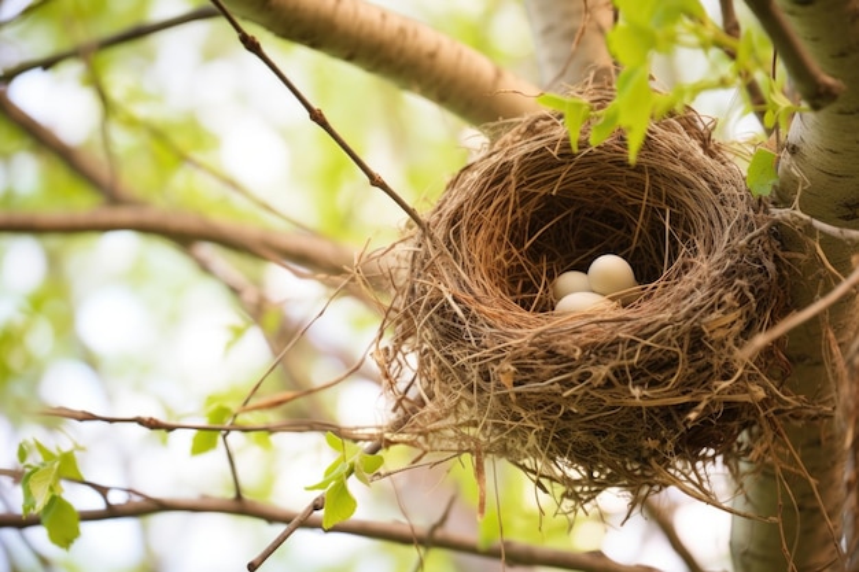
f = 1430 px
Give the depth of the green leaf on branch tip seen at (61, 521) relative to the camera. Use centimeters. ~51.5 cm
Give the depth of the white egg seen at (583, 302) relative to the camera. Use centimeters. ~55.3 cm
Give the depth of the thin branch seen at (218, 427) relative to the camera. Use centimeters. ~52.3 cm
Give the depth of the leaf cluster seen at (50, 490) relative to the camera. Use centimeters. ~51.3 cm
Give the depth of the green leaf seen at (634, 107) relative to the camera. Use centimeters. ~38.6 cm
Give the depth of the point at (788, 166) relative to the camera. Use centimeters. ~47.4 cm
